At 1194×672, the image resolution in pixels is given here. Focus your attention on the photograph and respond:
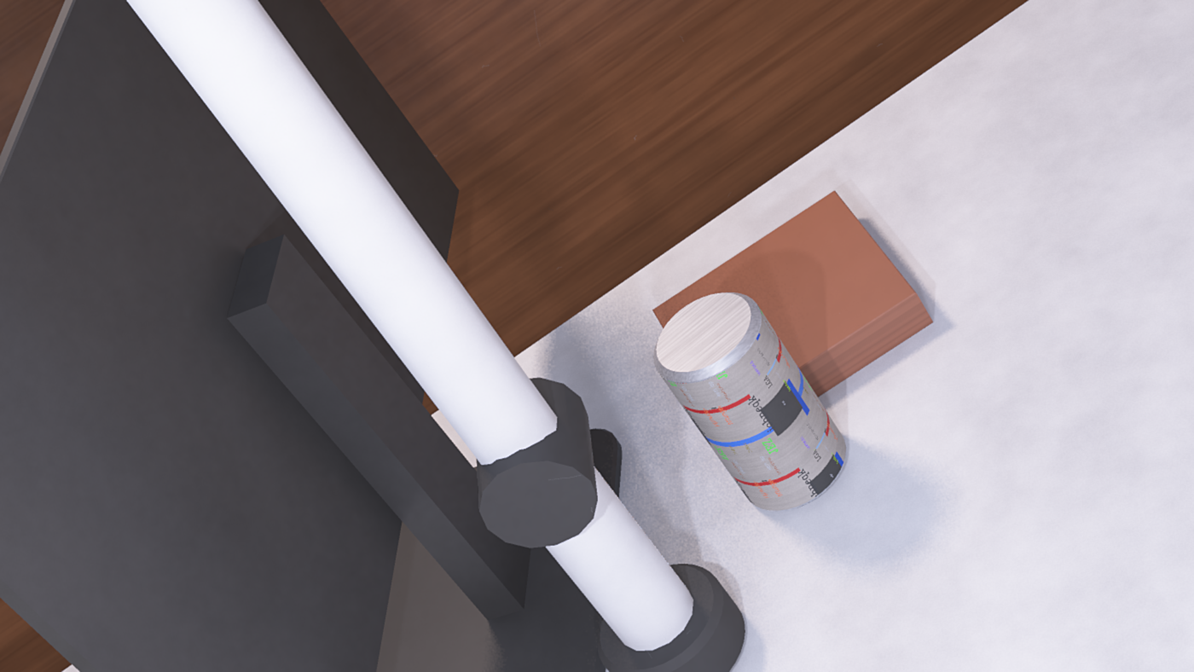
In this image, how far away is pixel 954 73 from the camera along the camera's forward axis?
4.814 ft

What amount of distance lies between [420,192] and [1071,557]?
0.50 meters

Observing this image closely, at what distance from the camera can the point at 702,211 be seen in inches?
67.97

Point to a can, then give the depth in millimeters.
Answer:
[750,401], 1200 millimeters

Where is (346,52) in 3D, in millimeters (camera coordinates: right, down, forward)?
(-157, -178, 1383)

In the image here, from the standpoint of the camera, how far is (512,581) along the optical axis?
129.6cm

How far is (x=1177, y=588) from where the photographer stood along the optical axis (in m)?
1.09

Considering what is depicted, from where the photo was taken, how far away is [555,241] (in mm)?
1698

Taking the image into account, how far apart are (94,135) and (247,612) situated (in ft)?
0.82

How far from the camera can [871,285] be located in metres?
1.32

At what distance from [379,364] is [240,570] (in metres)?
0.18

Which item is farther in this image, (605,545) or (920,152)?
(920,152)

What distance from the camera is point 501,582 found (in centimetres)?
128.4

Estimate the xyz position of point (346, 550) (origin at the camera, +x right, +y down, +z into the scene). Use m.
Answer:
(-0.135, 0.116, 1.189)

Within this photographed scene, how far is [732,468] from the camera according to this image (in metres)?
1.25

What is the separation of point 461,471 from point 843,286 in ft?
0.84

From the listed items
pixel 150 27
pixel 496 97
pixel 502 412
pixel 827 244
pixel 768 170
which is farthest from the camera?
pixel 768 170

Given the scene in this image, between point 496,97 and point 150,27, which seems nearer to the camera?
point 150,27
